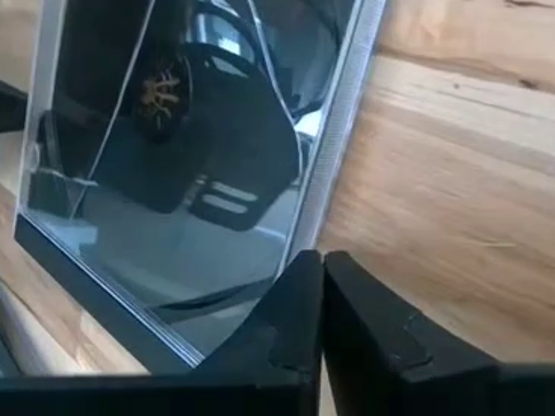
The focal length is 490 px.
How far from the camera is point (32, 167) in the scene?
188mm

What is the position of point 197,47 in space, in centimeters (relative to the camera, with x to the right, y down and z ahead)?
(-2.2, -4.4, 13.0)

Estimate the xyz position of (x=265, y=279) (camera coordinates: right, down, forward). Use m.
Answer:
(-0.003, 0.017, 0.122)

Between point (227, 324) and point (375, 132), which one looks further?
point (227, 324)

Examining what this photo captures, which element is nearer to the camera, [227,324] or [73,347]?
[227,324]

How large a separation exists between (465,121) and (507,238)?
0.069 ft

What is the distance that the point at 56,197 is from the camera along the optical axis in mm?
179

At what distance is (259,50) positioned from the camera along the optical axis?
11.8 cm

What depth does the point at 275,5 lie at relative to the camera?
0.373 feet

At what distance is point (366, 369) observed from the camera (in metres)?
0.07

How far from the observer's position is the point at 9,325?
20.8 centimetres

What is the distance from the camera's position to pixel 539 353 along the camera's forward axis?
0.08m

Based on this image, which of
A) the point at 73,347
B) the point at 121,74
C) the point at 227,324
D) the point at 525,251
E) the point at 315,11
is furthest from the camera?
the point at 73,347

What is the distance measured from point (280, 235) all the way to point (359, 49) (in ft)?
0.15

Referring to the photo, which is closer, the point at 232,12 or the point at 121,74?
the point at 232,12

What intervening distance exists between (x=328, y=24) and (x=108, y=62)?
8.4 centimetres

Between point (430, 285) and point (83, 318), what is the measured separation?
12.7 centimetres

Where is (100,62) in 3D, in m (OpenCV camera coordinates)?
(-0.058, -0.048, 0.158)

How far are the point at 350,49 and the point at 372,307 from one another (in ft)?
0.18

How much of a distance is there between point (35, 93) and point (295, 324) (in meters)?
0.16

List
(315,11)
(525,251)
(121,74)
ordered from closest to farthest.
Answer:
(525,251) → (315,11) → (121,74)

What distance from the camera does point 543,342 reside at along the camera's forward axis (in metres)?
0.08

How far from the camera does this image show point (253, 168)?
121 mm
